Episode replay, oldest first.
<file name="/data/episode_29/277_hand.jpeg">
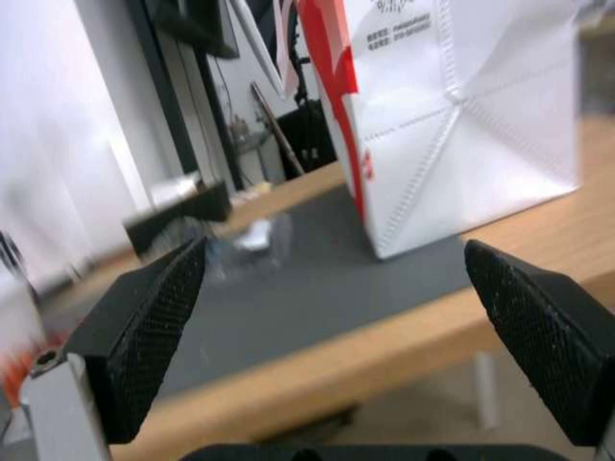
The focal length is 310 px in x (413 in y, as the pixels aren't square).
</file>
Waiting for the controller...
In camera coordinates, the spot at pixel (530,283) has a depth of 0.086 m.
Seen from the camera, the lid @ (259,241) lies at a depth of 0.465 m.
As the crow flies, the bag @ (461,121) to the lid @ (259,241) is 0.294 m.
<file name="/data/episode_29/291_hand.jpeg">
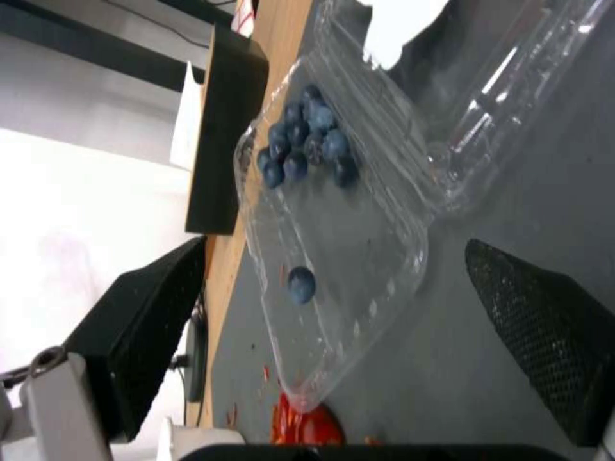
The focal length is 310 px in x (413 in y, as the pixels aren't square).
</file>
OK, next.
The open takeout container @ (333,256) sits 0.243 m from the camera.
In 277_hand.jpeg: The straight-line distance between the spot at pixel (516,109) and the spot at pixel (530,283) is 0.235 m.
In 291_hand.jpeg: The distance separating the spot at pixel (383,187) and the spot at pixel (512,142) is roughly 0.079 m.
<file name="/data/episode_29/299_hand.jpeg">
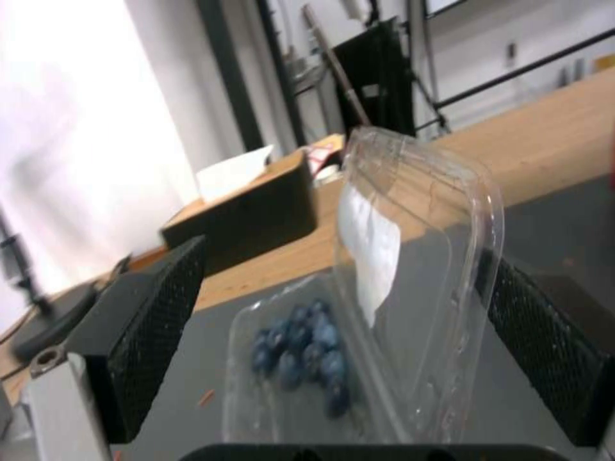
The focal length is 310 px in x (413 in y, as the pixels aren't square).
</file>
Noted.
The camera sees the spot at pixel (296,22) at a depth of 2.299 m.
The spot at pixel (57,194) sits 0.635 m from the camera.
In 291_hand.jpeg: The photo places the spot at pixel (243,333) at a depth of 0.425 m.
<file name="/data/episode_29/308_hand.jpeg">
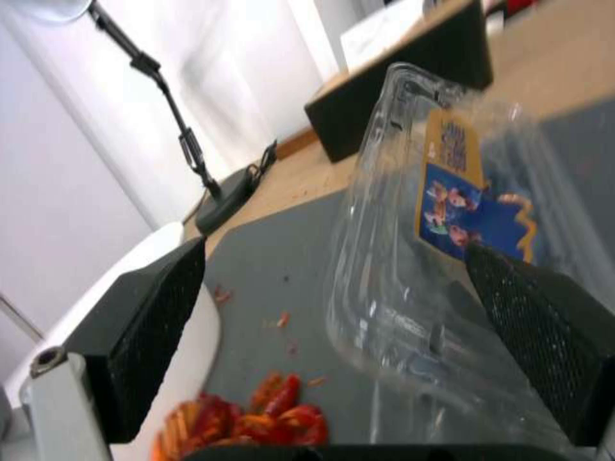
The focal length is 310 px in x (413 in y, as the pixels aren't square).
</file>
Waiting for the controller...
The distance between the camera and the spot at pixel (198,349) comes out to 0.291 m.
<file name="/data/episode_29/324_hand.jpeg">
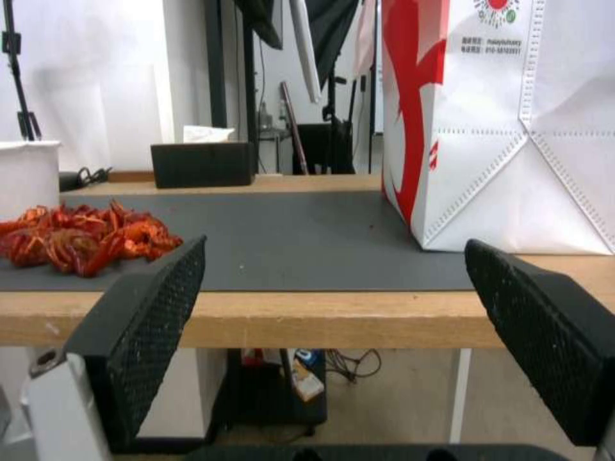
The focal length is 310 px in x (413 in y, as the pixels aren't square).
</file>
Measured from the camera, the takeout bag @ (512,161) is 0.298 m away.
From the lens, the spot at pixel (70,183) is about 0.752 m away.
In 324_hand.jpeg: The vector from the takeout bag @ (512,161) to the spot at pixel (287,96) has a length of 2.598 m.
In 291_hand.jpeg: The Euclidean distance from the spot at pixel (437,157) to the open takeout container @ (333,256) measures 0.104 m.
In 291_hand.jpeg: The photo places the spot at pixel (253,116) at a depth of 0.446 m.
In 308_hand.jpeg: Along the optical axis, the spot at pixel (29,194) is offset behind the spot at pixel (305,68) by 0.293 m.
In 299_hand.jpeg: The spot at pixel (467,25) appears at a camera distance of 2.189 m.
